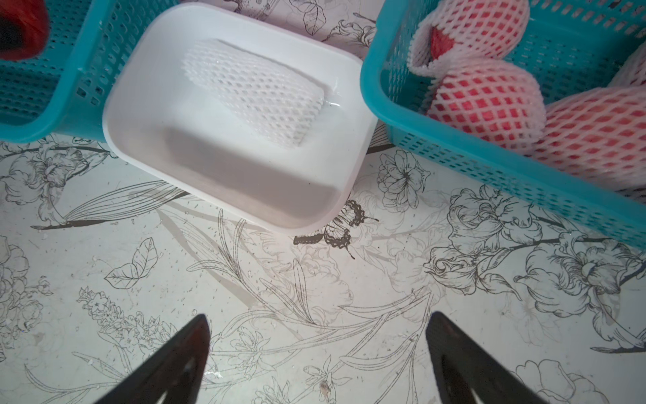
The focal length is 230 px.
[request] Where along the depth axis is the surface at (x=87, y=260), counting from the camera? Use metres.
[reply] Estimated at 0.260 metres.
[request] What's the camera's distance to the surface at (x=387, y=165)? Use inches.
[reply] Roughly 9.9 inches.
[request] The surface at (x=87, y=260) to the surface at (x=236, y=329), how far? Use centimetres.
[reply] ~19.1 centimetres
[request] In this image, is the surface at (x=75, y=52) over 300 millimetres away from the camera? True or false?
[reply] False.
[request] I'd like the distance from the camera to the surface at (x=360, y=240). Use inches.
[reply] About 9.5 inches.
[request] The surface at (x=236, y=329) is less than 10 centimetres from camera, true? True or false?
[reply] False.
